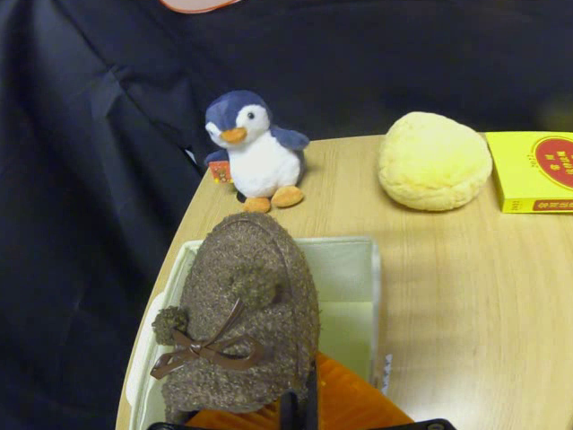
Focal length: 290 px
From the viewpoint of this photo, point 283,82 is 62 cm away.
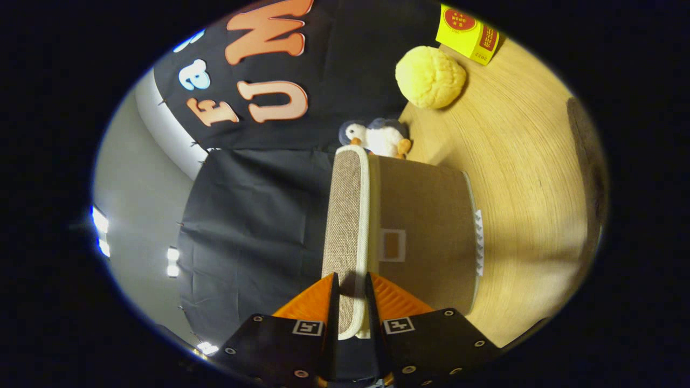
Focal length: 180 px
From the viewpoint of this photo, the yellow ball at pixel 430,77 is 21 cm away.
